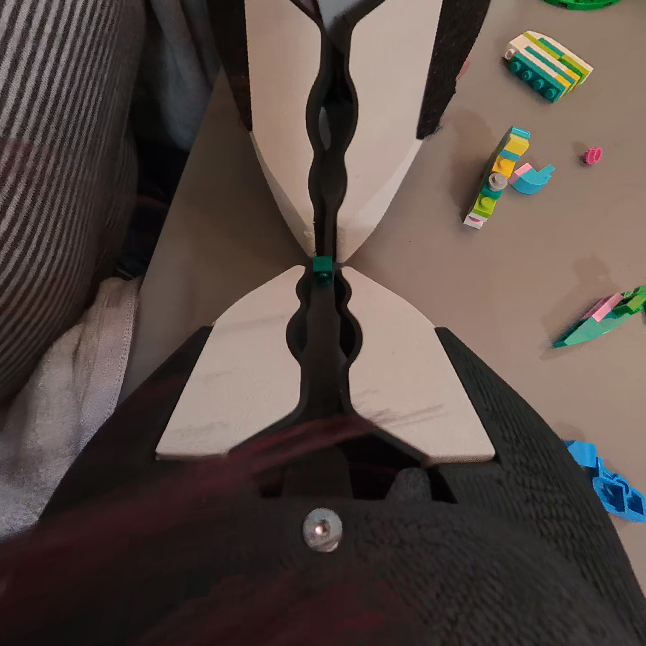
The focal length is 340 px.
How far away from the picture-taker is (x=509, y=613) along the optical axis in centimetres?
4.5

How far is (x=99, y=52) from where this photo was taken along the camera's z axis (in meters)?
0.13

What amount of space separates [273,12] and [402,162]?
0.06 metres

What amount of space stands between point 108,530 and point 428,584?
4.9 centimetres

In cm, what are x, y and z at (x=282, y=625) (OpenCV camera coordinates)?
(-0.5, 3.6, 4.5)

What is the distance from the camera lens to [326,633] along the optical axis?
0.04 metres

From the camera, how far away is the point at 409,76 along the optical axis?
0.10 meters

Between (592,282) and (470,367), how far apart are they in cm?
10.7

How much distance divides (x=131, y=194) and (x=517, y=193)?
9.07 inches

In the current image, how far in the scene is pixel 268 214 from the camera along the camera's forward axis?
0.540 ft

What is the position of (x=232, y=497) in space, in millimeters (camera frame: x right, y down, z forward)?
(-15, 28, 60)

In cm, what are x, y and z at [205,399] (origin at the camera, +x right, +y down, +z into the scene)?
(-2.5, 1.6, 7.6)

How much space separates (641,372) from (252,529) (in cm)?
16.2

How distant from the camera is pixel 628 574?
0.05m

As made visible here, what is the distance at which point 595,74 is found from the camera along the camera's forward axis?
17.0 cm

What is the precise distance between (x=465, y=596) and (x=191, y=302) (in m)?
0.14

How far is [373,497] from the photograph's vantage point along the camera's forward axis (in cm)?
13.4

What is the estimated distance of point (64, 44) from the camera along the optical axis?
0.12m
